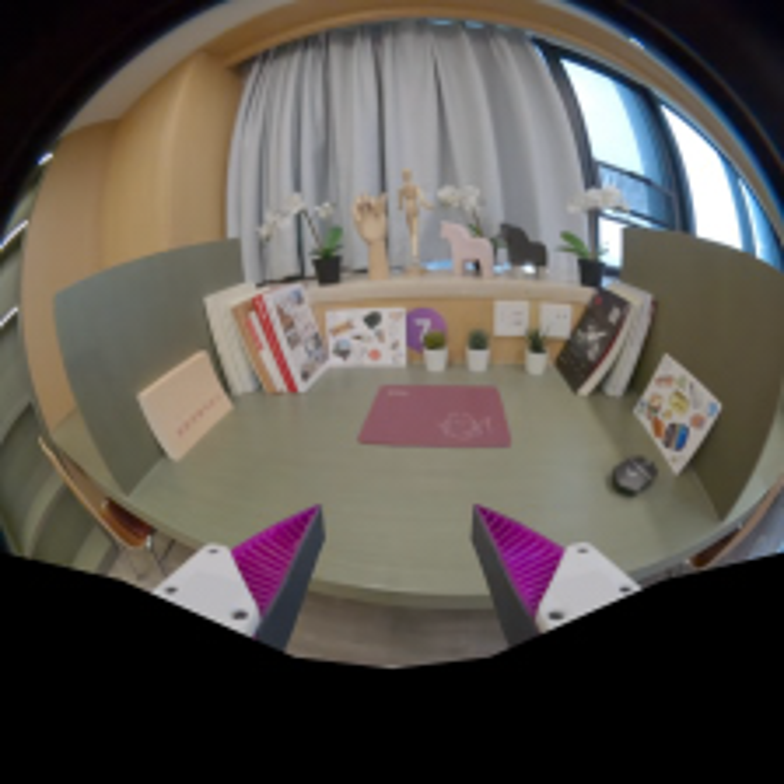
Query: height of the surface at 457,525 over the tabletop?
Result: About 0.0 cm
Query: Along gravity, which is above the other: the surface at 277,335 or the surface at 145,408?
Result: The surface at 277,335
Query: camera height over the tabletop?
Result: About 32.2 cm
